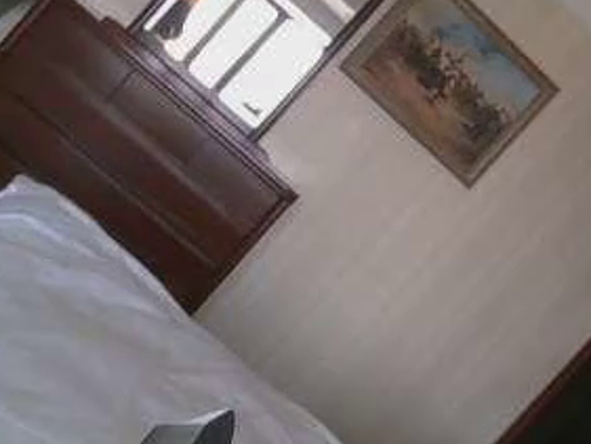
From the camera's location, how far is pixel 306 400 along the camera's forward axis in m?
3.738

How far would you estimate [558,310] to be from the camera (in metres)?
3.762

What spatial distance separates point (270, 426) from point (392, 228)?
2.255 metres

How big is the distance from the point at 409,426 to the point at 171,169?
5.397ft

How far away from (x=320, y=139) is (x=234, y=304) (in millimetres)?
805

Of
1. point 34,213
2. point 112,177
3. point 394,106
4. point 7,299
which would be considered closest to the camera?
point 7,299

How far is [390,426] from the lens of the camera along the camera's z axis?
379.1 cm

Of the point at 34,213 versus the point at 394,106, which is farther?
the point at 394,106

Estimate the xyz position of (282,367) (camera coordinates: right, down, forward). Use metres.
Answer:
(-0.048, 0.648, 3.718)

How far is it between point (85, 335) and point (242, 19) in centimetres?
244.6

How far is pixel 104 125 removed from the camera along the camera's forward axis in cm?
307.1

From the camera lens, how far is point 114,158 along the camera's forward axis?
3093 millimetres

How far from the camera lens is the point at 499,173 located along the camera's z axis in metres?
3.649

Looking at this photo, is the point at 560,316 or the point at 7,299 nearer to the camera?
the point at 7,299

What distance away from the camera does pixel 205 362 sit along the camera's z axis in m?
1.509

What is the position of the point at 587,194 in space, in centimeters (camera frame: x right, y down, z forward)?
(133.9, -12.5, 369.0)

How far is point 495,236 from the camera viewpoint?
3.692 meters

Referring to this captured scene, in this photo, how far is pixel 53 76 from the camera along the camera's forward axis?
3.033 m

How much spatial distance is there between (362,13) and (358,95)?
0.341 metres

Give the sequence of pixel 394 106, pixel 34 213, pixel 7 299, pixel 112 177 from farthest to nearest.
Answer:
pixel 394 106 → pixel 112 177 → pixel 34 213 → pixel 7 299

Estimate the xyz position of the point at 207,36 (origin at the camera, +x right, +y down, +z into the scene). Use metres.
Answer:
(-0.350, -0.752, 3.448)

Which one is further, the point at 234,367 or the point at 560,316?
the point at 560,316

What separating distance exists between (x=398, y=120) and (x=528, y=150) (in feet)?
2.003
